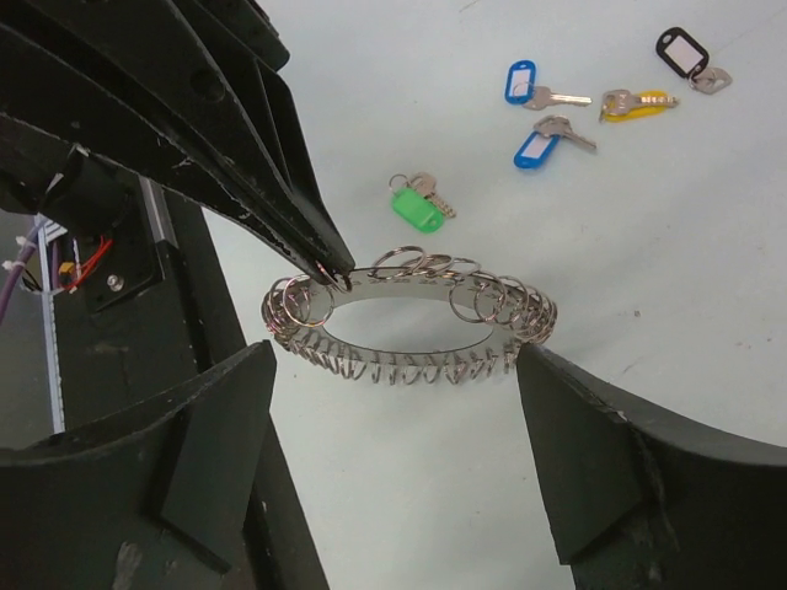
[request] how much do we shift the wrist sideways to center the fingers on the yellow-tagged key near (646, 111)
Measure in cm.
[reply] right: 18.8 centimeters
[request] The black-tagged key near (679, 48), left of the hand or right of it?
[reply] right
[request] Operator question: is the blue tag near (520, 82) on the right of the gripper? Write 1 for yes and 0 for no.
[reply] 1
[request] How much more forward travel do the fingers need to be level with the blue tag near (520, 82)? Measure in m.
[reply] 0.307 meters
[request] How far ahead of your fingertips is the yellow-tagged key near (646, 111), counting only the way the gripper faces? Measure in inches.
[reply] 10.0 inches
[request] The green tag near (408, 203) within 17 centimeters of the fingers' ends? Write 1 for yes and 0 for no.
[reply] 0
